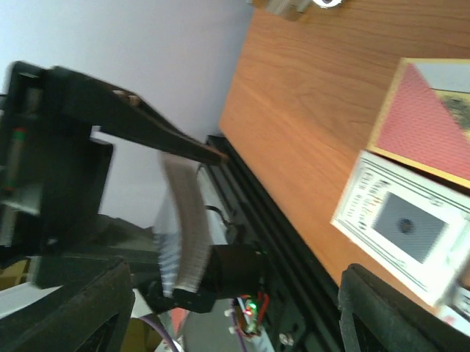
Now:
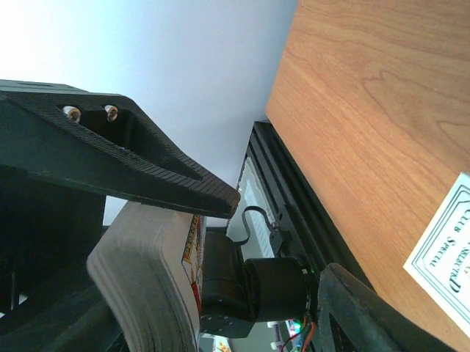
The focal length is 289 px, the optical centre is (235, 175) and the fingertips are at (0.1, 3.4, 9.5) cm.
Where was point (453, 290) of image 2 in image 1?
[362, 229]
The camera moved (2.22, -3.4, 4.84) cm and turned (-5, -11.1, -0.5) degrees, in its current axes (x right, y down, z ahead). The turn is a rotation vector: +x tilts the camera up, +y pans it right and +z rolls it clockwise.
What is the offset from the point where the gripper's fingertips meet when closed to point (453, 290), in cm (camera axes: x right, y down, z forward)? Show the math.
Match in image 1: (362, 229)
Lens distortion: small
With the camera's turn undone = (362, 229) rotated by (5, 11.1, 0.5) degrees = (433, 209)
Shift in y = 209 − 290 = -81 px
Pixels from centre = 209 − 175 = 34 px
Depth = (focal length × move down − pixels from centre × move ahead) / shift = (289 × (-3.4) − 34 × 4.84) / (-81) = (-982.6 − 164.56) / (-81) = -1147.16 / (-81) = 14.2 cm
Right of the camera ≈ 10.9 cm
Down from the camera ≈ 5.8 cm
From the fingertips = (right, down, depth) − fingertips = (10.9, 5.8, 14.2) − (0.1, 3.4, 9.5) = (10.8, 2.4, 4.7) cm
Would the fingertips close on that exact spot? no
